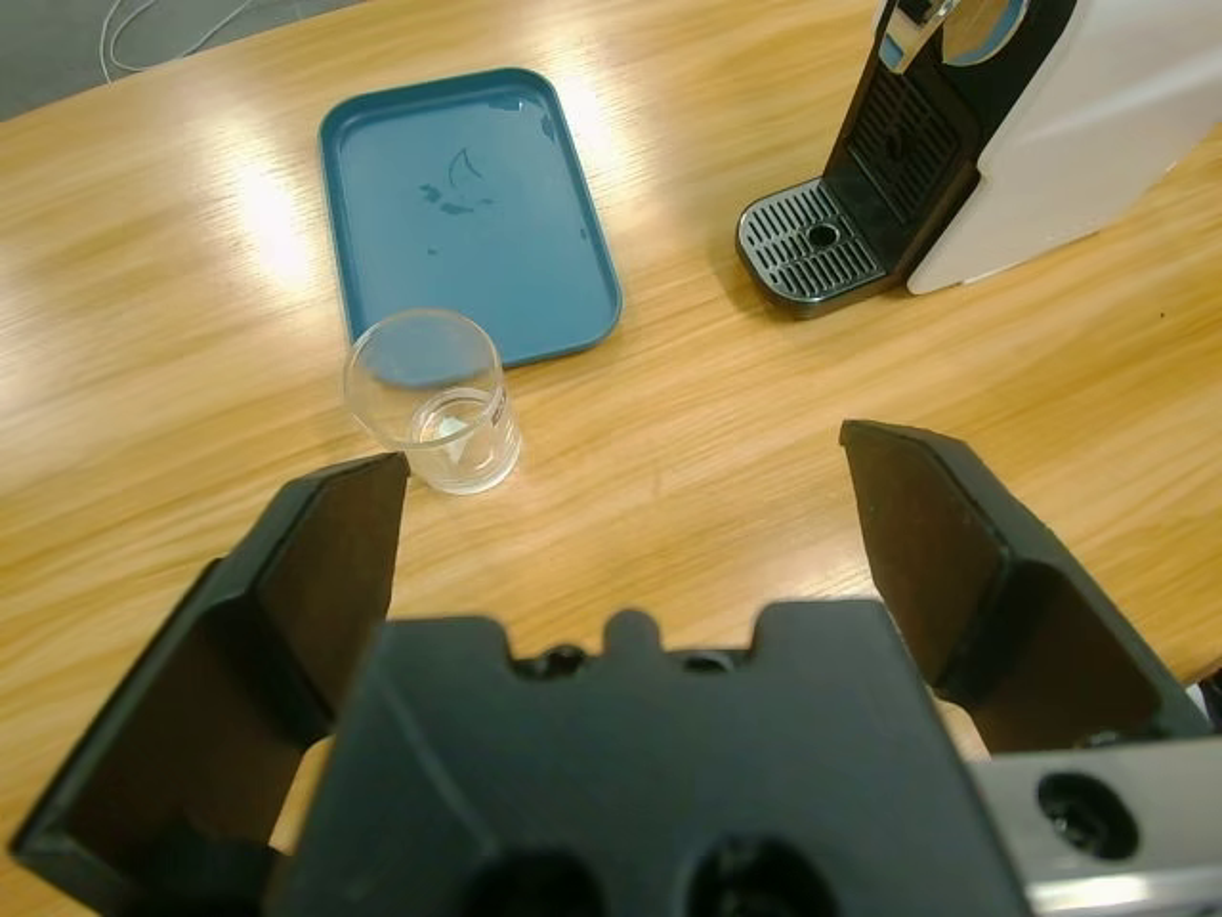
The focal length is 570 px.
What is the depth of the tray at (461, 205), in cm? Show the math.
Physical size: about 17.1 cm
Edges: (337, 248), (591, 201)
Size in pixels = sqrt((591 - 337)^2 + (248 - 201)^2) = 258 px
Depth = focal length * physical size / size in pixels = 570 * 17.1 / 258 = 37.8 cm
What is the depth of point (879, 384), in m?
0.36
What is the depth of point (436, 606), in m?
0.31
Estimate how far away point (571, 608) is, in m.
0.31
